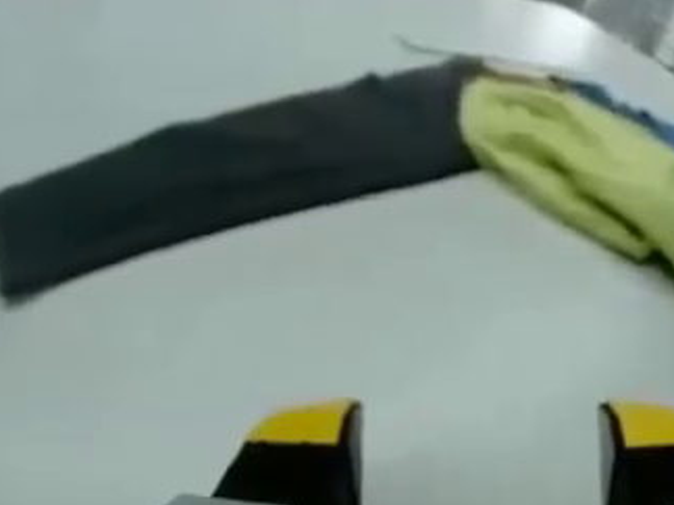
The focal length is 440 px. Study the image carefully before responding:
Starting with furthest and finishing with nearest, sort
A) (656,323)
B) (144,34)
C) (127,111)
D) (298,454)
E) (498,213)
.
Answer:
(144,34)
(127,111)
(498,213)
(656,323)
(298,454)

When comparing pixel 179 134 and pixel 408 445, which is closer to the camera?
pixel 408 445

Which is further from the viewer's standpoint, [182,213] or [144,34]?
[144,34]

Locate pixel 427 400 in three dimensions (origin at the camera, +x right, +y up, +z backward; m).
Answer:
(0.033, -0.058, -0.165)

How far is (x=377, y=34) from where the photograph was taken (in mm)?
494

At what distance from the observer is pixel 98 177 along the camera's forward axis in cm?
24.1

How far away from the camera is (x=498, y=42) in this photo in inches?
22.09

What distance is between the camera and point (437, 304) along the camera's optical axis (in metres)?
0.20

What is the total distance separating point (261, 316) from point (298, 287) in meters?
0.02

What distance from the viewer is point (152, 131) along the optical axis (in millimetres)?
277

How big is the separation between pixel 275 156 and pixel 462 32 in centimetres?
44.3

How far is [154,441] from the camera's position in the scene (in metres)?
0.14

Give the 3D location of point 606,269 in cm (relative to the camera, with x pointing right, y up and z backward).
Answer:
(15.9, -1.2, -22.9)

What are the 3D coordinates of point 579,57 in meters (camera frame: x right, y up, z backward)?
(0.389, 0.333, -0.606)

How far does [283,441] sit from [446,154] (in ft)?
0.81

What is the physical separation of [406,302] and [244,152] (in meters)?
0.14

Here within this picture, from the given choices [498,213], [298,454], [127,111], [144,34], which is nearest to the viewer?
[298,454]

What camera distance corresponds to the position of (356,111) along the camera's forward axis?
330mm

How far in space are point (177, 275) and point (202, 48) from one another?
0.978ft

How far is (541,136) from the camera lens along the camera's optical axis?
32.4cm

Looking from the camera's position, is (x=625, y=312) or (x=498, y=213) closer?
(x=625, y=312)

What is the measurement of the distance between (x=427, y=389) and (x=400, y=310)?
4.1cm

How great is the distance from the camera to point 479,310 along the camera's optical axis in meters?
0.20
